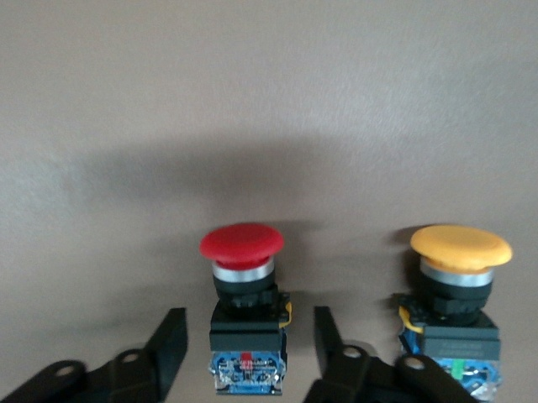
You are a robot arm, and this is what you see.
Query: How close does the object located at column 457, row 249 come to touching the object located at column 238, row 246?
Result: 6 centimeters
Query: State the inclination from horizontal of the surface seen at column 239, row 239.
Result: 80 degrees
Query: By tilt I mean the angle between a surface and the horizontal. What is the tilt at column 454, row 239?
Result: 81 degrees
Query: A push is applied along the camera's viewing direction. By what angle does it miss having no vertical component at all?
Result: 79 degrees
